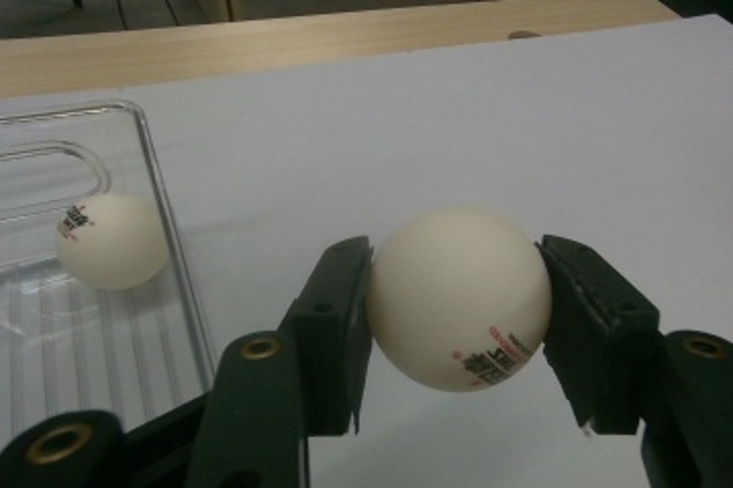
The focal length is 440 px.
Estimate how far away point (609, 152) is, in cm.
31.7
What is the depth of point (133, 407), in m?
0.170
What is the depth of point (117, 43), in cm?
32.7
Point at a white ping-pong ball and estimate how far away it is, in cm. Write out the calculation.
Pixel: (111, 235)
Endpoints: (112, 194), (112, 288)
Apparent span = 288 − 194 = 94 px
True span ≈ 3.8 cm
Distance = focal length × true span ÷ apparent span = 440 × 3.8 ÷ 94 = 17.8 cm
